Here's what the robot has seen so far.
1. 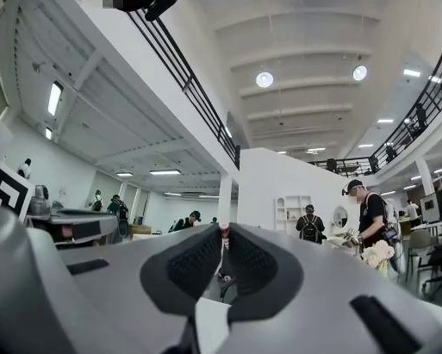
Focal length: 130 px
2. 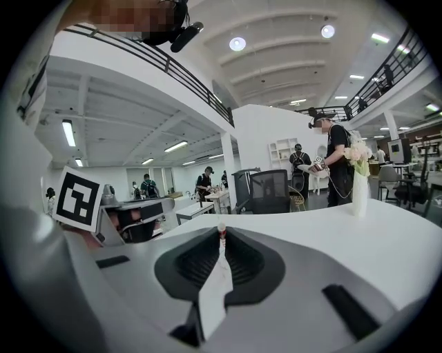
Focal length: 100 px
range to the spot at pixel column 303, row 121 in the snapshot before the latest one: 6.01 m
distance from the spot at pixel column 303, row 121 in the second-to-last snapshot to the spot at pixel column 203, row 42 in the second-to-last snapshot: 6.28 m
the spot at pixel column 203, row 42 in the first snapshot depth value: 2.53 m
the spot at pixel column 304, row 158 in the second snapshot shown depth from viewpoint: 2.34 m
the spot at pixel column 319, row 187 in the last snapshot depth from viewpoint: 2.68 m
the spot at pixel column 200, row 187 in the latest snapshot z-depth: 3.21 m
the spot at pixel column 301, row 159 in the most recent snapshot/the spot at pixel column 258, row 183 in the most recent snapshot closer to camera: The spot at pixel column 258, row 183 in the most recent snapshot
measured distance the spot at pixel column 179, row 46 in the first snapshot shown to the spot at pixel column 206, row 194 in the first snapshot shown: 6.19 m
